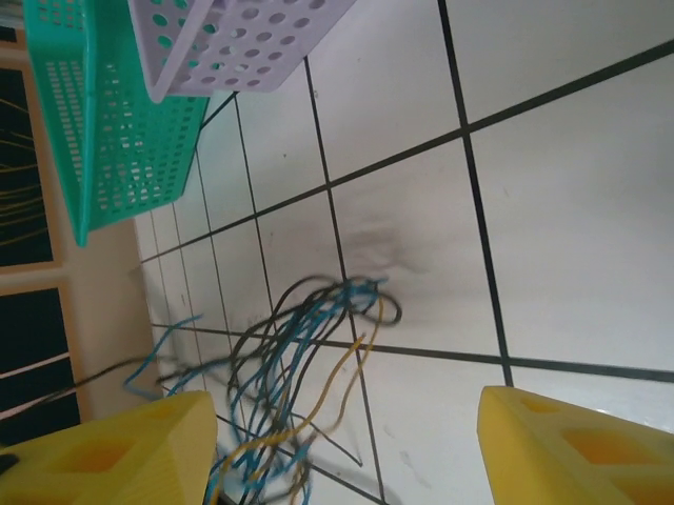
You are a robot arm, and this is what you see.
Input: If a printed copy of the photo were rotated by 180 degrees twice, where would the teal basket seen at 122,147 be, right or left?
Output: left
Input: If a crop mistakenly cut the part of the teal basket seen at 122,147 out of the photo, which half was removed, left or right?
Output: left
